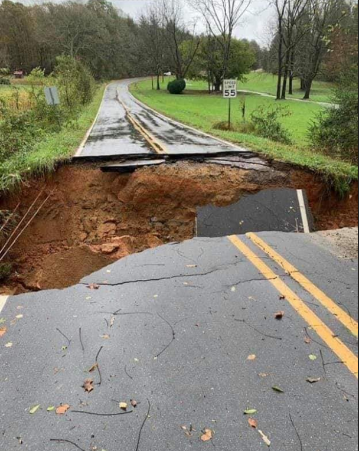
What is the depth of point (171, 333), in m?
2.789
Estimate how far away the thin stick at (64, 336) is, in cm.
287.3
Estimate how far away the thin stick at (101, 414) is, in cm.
211.1
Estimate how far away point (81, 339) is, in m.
2.816
